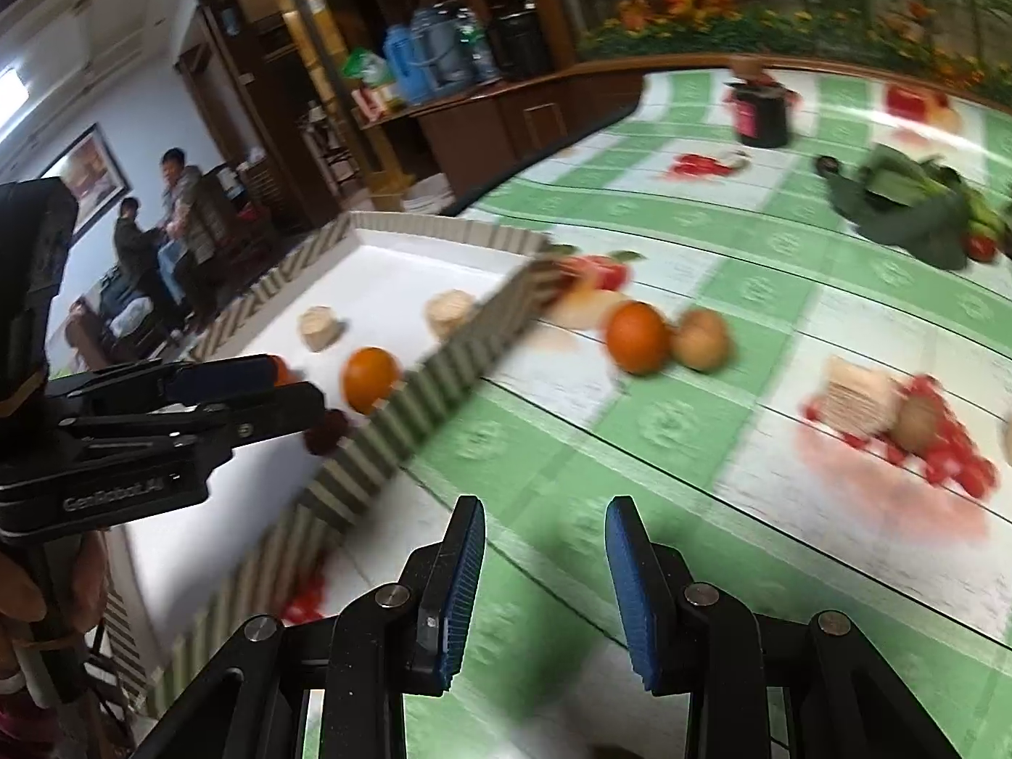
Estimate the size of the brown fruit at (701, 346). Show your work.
True size: about 2.8 cm
Edge pixels: (689, 309), (711, 372)
Size in the image = sqrt((711 - 689)^2 + (372 - 309)^2) = 67 px
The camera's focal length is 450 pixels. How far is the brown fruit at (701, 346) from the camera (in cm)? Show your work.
Depth = focal length * true size / size in the image = 450 * 2.8 / 67 = 18.8 cm
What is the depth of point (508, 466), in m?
0.185
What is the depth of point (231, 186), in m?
2.400
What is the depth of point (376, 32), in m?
1.398
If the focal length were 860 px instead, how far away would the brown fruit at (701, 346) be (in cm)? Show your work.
Depth = focal length * true size / size in the image = 860 * 2.8 / 67 = 35.9 cm
